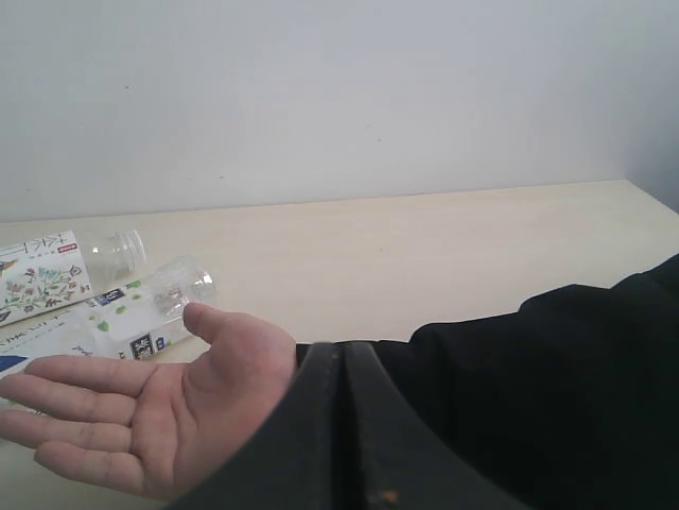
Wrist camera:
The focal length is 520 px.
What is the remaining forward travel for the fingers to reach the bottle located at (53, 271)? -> 12.6 inches
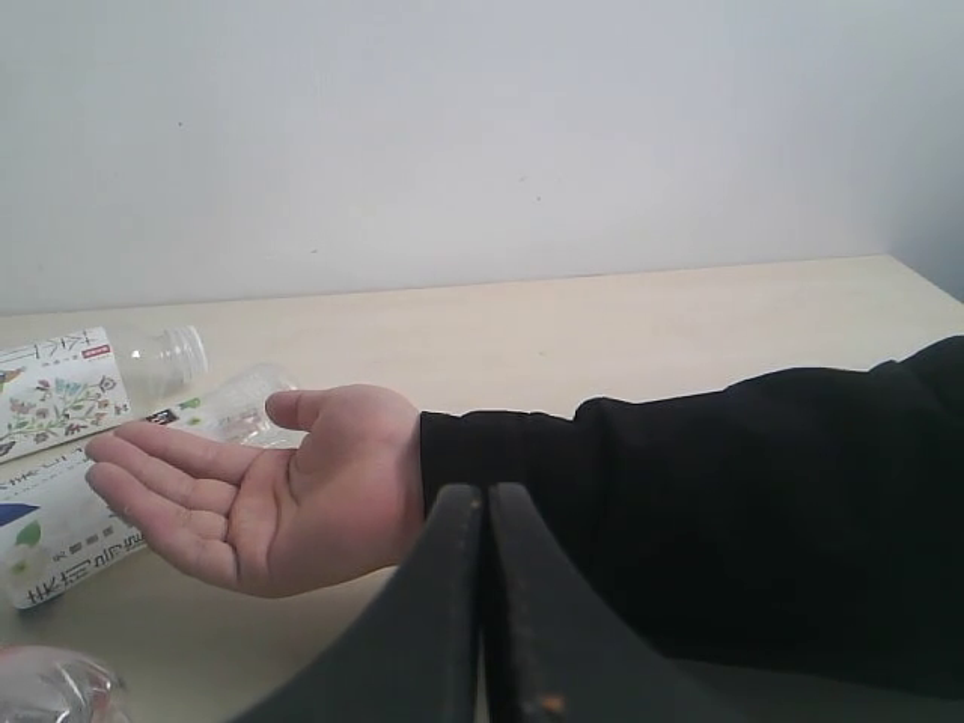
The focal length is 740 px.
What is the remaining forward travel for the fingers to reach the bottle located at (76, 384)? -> 12.6 inches
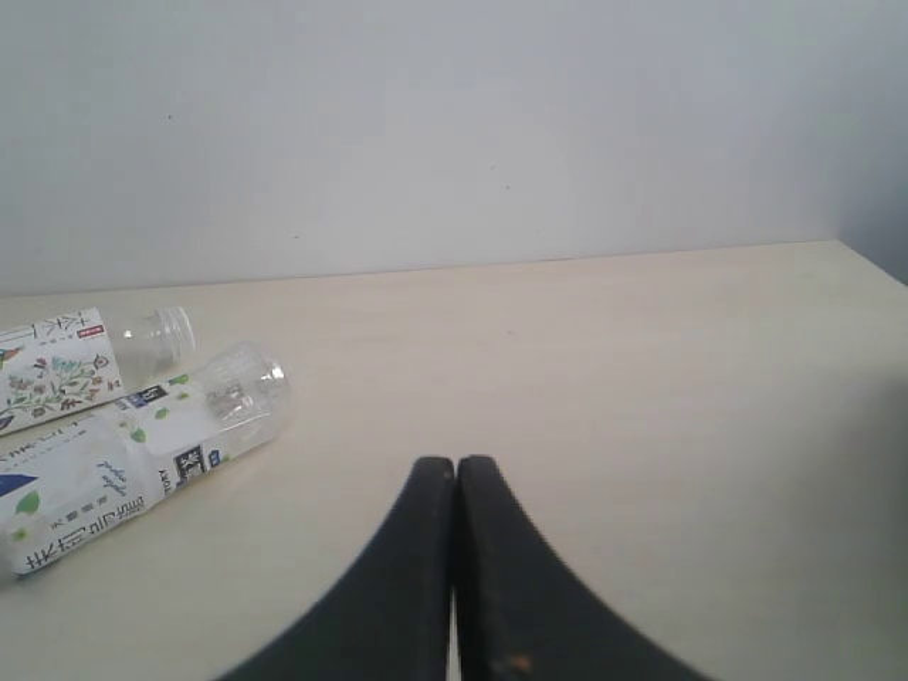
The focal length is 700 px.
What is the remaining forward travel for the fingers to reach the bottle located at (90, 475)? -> 8.0 inches
